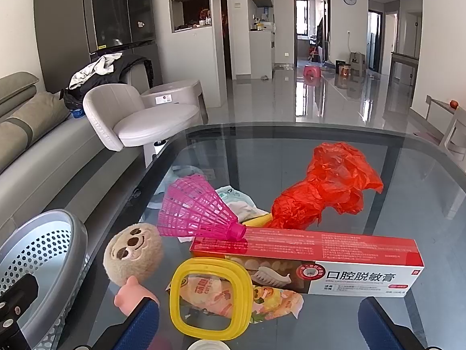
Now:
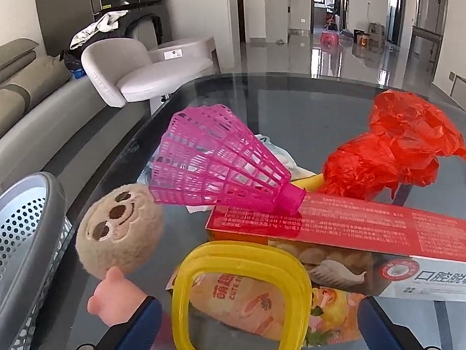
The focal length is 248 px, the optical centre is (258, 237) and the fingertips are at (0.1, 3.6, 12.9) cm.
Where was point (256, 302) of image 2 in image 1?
[221, 295]
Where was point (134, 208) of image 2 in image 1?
[144, 239]
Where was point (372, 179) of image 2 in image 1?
[302, 214]
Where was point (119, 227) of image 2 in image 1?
[135, 251]
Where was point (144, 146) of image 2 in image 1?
[144, 191]
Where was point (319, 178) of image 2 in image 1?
[269, 215]
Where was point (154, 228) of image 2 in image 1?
[158, 252]
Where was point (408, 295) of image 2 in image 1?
[329, 292]
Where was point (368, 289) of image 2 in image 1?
[299, 288]
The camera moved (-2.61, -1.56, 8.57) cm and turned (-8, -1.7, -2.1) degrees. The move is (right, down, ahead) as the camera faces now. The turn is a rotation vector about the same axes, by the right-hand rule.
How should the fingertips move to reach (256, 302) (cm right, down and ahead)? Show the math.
Same point in image 1: (221, 295)
Lens distortion: small
With the camera's turn undone = (221, 295) rotated by (8, 1.7, 2.1) degrees = (228, 258)
Shift in y = 258 − 302 = -44 px
Pixels from centre = 258 − 237 = 21 px
Depth = (focal length × move down − pixels from centre × move ahead) ÷ shift = (248 × (-1.56) − 21 × 8.57) ÷ (-44) = (-386.88 − 179.97) ÷ (-44) = -566.85 ÷ (-44) = 12.9 cm
Right of the camera = (x − centre x) × depth ÷ focal length = (256 − 258) × 12.9 ÷ 248 = -0.1 cm
Down from the camera = (y − centre y) × depth ÷ focal length = (302 − 237) × 12.9 ÷ 248 = 3.4 cm
Offset = (right, down, depth) − fingertips = (-0.1, 3.4, 12.9) − (0.1, 3.6, 12.9) = (-0.2, -0.2, 0.0) cm
Between the fingers? yes
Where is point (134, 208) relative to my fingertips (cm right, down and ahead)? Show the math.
Same point in image 1: (144, 239)
Lens distortion: large, but it has little effect on this depth
With the camera's turn undone = (144, 239) rotated by (8, 1.7, 2.1) degrees = (152, 200)
Shift in x = 152 − 134 = 18 px
Pixels from centre = 152 − 258 = -106 px
Depth = (focal length × move right − pixels from centre × move ahead) ÷ shift = (248 × (-2.61) − (-106) × 8.57) ÷ 18 = (-647.28 − (-908.42)) ÷ 18 = 261.14 ÷ 18 = 14.5 cm
Right of the camera ≈ -8.0 cm
Down from the camera ≈ -1.9 cm
Offset = (right, down, depth) − fingertips = (-8.0, -1.9, 14.5) − (0.1, 3.6, 12.9) = (-8.1, -5.5, 1.6) cm
Between the fingers? no
